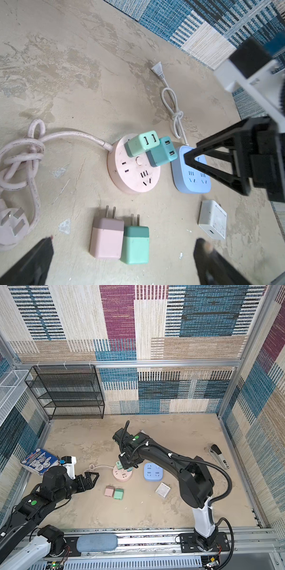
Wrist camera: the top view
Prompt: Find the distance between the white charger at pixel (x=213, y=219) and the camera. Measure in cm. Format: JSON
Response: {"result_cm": 33.7}

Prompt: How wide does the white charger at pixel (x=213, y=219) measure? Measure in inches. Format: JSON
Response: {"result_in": 2.5}

